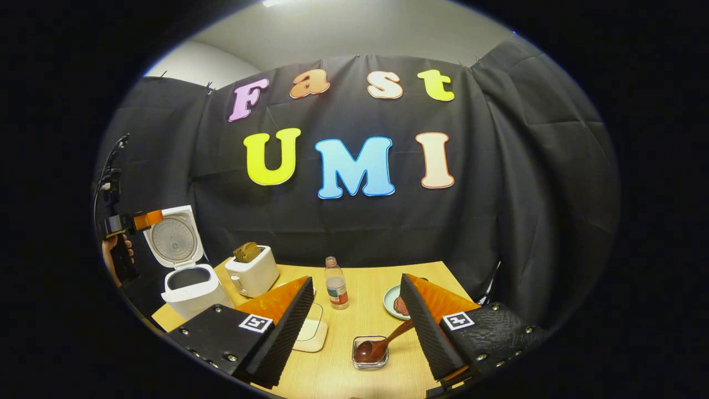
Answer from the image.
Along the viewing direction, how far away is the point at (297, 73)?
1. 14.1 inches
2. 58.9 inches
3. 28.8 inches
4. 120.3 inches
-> 3
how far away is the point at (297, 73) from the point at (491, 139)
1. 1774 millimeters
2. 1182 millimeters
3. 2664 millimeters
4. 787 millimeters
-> 2
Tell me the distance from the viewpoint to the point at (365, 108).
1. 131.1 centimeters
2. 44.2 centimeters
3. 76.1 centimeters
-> 3
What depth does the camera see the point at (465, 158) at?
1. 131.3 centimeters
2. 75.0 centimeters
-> 2
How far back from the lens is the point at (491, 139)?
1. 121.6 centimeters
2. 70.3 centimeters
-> 2
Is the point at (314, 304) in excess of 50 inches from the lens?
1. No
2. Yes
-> 1
